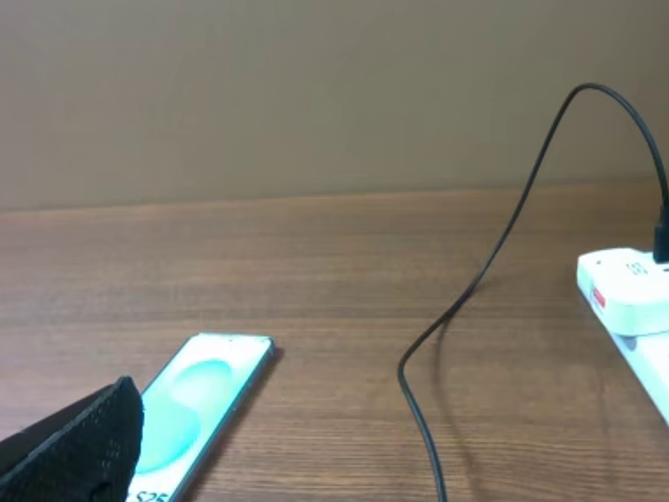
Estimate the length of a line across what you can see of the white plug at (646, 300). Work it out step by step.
True span ≈ 5.2 cm
Opposite edges: (646, 252), (646, 333)
Span in the image = 333 - 252 = 81 px
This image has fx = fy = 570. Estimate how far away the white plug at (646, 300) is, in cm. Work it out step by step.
Depth = focal length * true span / span in the image = 570 * 5.2 / 81 = 36.6 cm
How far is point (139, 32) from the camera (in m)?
0.601
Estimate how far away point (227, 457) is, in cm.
32.7
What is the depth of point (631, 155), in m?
0.614
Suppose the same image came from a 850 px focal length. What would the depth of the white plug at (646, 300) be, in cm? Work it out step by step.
Depth = focal length * true span / span in the image = 850 * 5.2 / 81 = 54.6 cm
